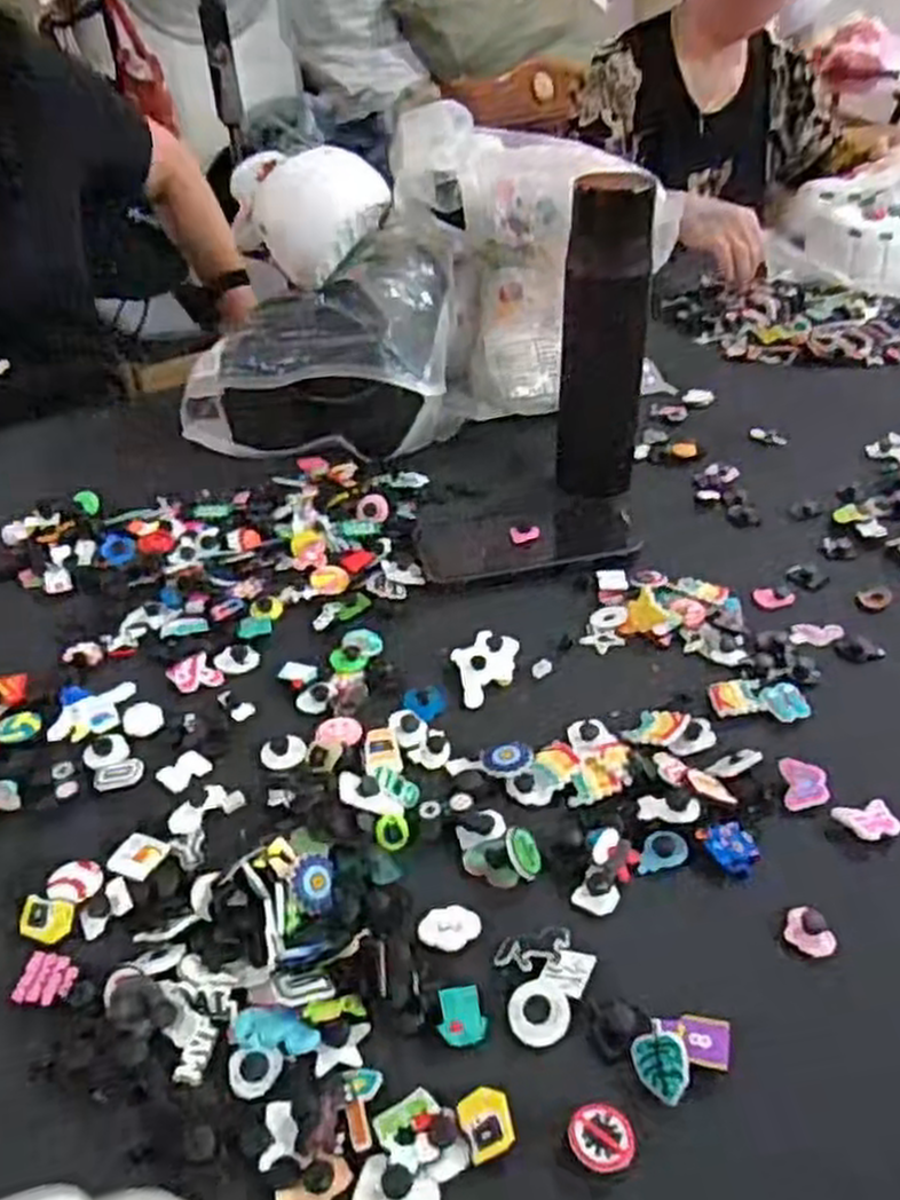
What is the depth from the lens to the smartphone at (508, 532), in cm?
69.9
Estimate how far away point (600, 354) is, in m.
0.662
